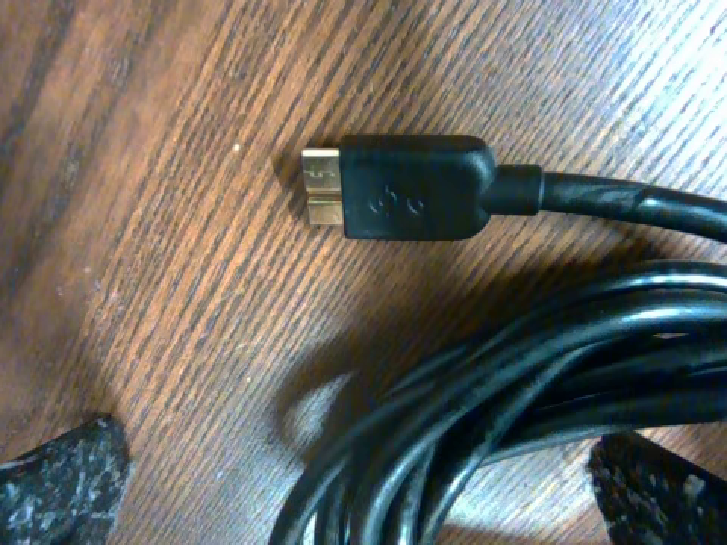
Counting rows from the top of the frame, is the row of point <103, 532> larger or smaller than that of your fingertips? larger
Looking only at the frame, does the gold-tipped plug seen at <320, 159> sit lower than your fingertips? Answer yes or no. no
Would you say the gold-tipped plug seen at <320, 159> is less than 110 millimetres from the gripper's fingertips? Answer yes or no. yes
